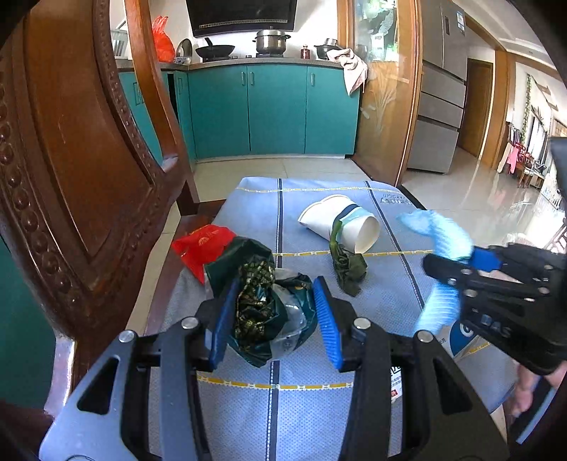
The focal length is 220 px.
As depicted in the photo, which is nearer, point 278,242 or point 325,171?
point 278,242

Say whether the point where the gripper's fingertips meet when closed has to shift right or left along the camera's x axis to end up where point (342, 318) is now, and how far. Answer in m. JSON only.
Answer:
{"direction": "right", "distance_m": 0.028}

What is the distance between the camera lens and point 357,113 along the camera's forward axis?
56.16 inches

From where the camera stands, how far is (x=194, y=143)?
1.465m

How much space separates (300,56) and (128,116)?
194.9cm

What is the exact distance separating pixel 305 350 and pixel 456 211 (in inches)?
63.57

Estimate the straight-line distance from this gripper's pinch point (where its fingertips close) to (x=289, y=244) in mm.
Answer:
148

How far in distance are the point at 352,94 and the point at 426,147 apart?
78.4cm

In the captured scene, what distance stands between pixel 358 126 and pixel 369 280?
163.4 cm

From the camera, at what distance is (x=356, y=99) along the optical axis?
4.434 feet

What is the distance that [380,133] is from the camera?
1216 mm

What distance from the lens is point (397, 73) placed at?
87.6 centimetres

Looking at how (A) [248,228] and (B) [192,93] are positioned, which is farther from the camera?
(B) [192,93]

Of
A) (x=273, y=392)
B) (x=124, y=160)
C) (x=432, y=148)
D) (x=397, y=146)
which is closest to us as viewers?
(x=273, y=392)

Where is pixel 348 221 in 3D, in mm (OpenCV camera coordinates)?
(84, -7, 241)

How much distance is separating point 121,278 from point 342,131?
1.719 m

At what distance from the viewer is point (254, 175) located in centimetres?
140.9

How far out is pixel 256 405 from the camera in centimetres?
13.0

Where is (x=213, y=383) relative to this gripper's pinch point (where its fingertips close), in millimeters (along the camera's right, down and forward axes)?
(-51, 95, 13)

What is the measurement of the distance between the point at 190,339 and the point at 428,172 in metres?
2.207

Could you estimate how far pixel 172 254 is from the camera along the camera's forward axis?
263 mm

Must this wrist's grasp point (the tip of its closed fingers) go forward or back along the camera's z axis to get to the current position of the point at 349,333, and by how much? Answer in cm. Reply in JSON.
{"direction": "back", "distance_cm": 5.8}

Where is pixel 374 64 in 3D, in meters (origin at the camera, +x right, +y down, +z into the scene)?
(0.693, -1.137, 1.070)

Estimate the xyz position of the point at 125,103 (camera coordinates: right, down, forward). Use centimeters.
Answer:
(-14.8, -12.4, 15.2)

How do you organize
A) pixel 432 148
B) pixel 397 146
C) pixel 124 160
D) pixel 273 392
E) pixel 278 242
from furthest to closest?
1. pixel 432 148
2. pixel 397 146
3. pixel 278 242
4. pixel 124 160
5. pixel 273 392

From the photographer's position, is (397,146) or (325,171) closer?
(397,146)

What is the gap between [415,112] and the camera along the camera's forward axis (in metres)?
0.861
